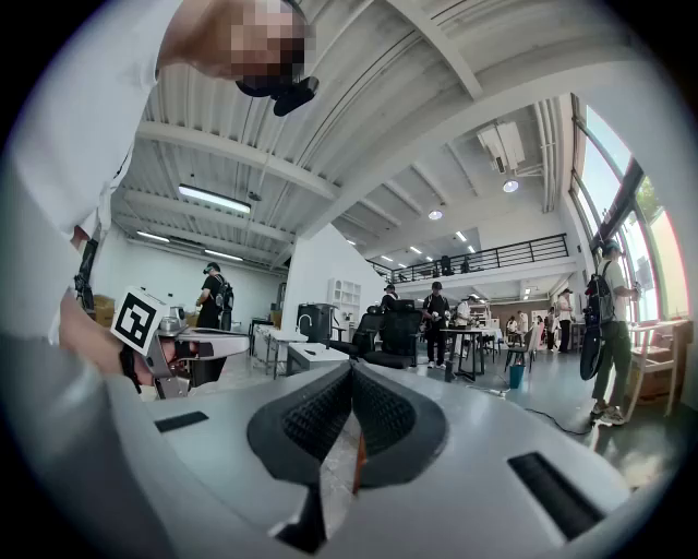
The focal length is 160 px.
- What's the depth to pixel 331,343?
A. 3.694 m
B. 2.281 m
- B
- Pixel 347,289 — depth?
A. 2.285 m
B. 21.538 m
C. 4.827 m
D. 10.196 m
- C
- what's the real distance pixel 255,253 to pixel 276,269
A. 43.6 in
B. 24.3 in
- A
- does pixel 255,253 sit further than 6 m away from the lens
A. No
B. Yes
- A
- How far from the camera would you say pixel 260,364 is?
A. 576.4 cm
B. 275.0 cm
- B
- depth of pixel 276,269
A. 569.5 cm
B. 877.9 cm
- A
